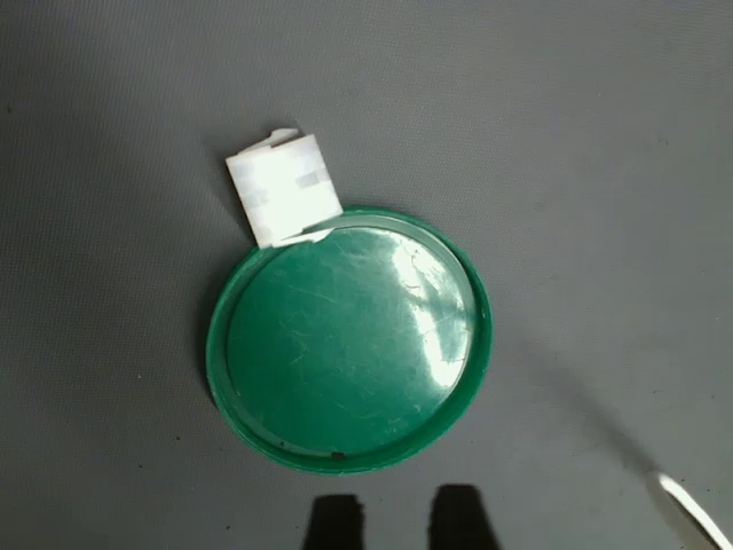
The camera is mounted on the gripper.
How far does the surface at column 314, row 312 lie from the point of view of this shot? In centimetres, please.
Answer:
20.9 cm.
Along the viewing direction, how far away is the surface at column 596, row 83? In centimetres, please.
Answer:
21.6 cm.
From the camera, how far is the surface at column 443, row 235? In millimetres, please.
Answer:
208 mm.
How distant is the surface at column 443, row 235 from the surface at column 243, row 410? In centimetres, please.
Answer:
8.1 cm.
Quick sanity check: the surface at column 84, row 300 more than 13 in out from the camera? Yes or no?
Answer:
No.
